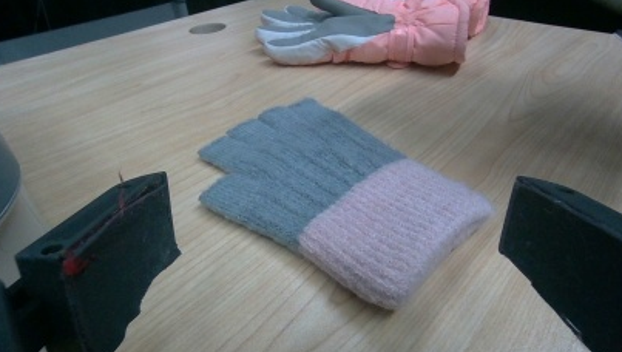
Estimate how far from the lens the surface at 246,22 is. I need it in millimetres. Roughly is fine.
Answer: Looks like 465 mm.
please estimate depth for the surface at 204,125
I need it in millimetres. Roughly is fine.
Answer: It's roughly 251 mm from the lens.
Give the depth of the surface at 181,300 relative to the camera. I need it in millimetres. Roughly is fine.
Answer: Approximately 140 mm.
